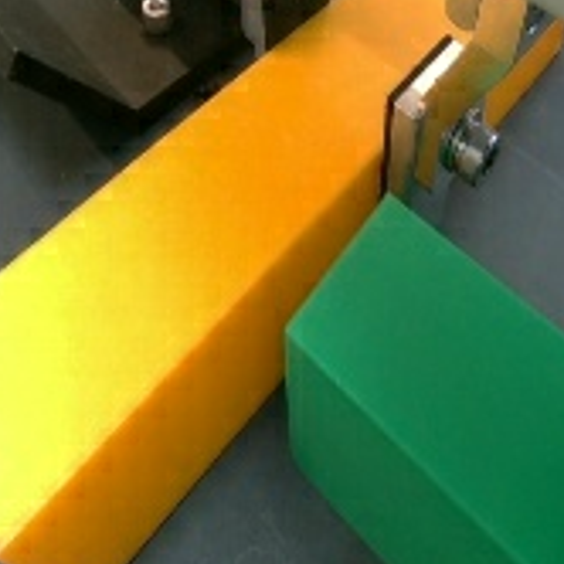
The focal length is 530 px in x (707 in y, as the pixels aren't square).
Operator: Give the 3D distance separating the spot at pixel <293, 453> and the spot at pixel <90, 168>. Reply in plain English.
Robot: The real-world distance between the spot at pixel <293, 453> and the spot at pixel <90, 168> is approximately 9.6 cm.
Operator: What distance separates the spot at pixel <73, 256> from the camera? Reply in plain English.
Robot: From the lens, the spot at pixel <73, 256> is about 10.5 cm away.
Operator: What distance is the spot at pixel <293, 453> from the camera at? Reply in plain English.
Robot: The estimated depth of the spot at pixel <293, 453> from the camera is 12.2 cm.
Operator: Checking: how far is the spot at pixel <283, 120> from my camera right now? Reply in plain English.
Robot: The spot at pixel <283, 120> is at a depth of 12.1 cm.
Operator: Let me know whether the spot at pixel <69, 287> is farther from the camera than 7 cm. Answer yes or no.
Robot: yes
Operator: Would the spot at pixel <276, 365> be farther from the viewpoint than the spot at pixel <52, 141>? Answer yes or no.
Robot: no
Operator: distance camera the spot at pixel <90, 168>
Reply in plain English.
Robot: In camera coordinates, the spot at pixel <90, 168> has a depth of 16.9 cm.
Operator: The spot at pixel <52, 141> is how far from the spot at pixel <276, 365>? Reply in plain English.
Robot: The distance of the spot at pixel <276, 365> from the spot at pixel <52, 141> is about 10.0 cm.
